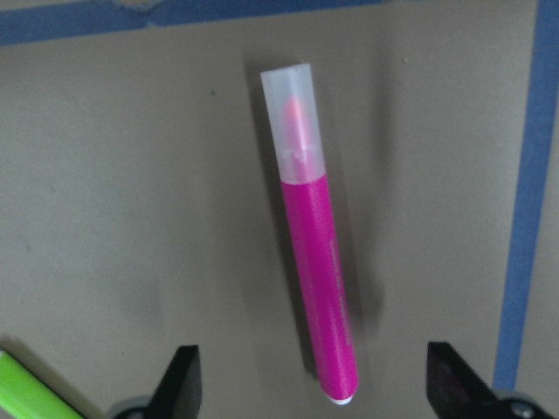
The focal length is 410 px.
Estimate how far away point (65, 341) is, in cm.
17.4
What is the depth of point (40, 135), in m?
0.142
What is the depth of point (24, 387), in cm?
17.1
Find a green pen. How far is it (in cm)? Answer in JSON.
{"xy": [26, 397], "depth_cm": 17.0}
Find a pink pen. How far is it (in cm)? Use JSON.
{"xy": [288, 86], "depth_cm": 12.5}
